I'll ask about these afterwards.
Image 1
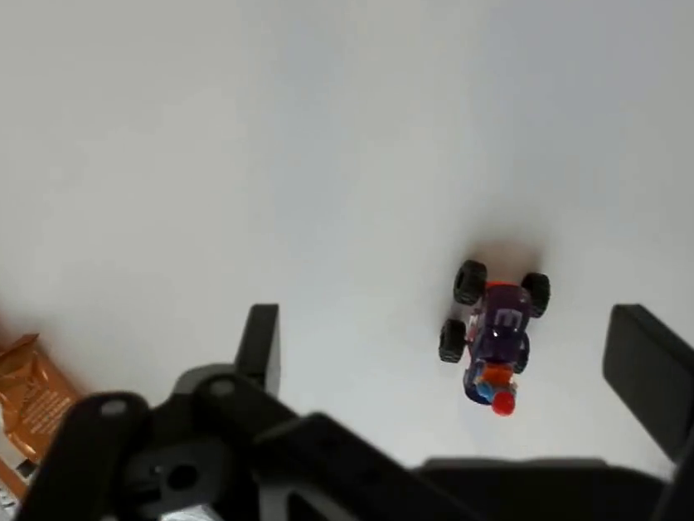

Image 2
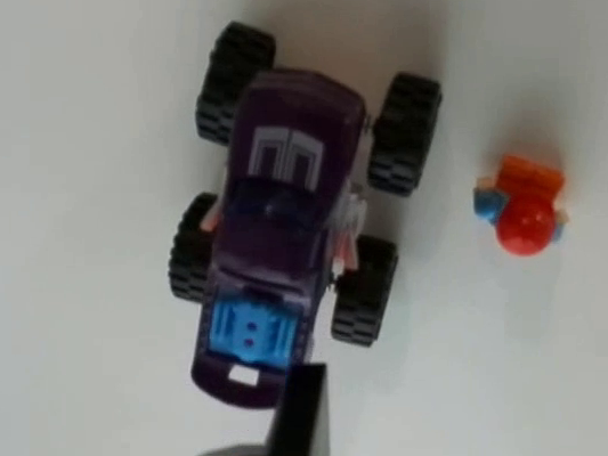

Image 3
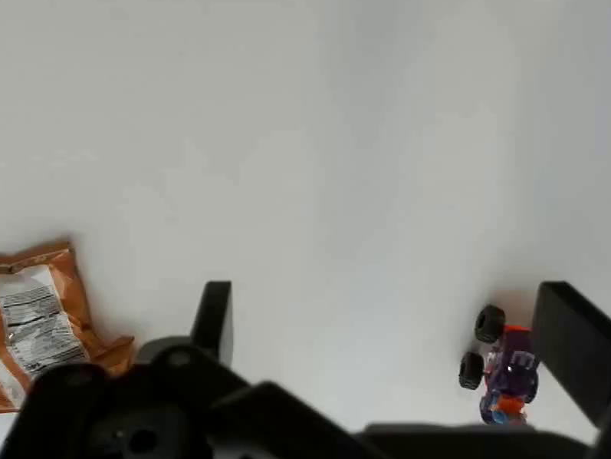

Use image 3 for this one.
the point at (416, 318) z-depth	44.3 centimeters
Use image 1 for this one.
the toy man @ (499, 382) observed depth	36.2 centimeters
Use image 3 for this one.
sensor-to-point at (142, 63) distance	40.8 centimeters
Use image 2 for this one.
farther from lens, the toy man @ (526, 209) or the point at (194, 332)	the point at (194, 332)
